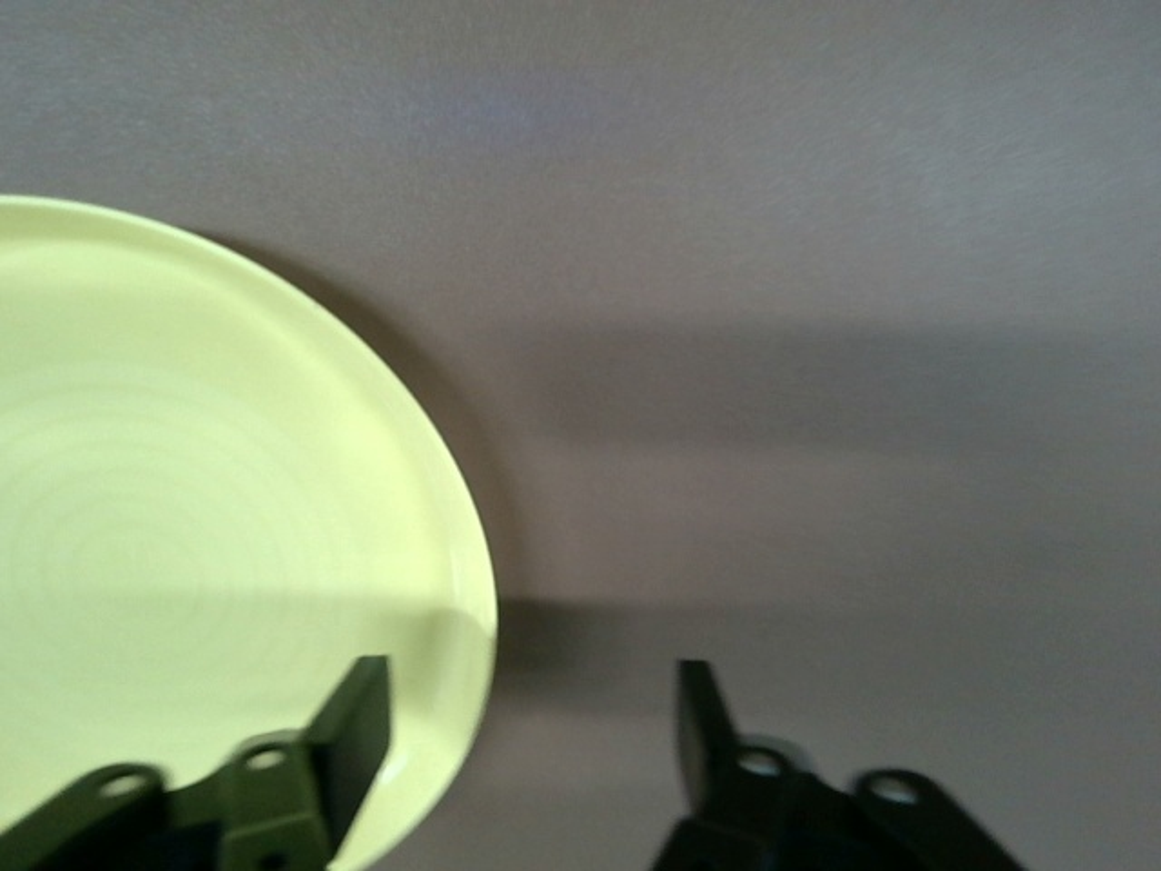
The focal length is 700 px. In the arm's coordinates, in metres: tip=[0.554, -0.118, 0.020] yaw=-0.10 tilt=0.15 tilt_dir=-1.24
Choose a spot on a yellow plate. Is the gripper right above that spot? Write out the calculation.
Yellow plate: at (200, 528)
Spot straight below the gripper: (537, 638)
Gap right in the image: about -0.081 m
Gap up in the image: about 0.036 m
Image right, in the arm's axes = (cos(yaw), sin(yaw)) = (cos(-0.10), sin(-0.10)) = (0.995, -0.100)
Image up, in the arm's axes = (-sin(yaw), cos(yaw)) = (0.100, 0.995)
Move = gap right * image right + gap up * image up = -0.081 * (0.995, -0.100) + 0.036 * (0.100, 0.995) = (-0.077, 0.044) m
Target = tip + move = (0.554, -0.118) + (-0.077, 0.044) = (0.477, -0.074) m
Length of the move = sqrt((-0.077)^2 + 0.044^2) = 0.089 m
Lined up (within 0.02 m)? 0.089 >= 0.02, so no
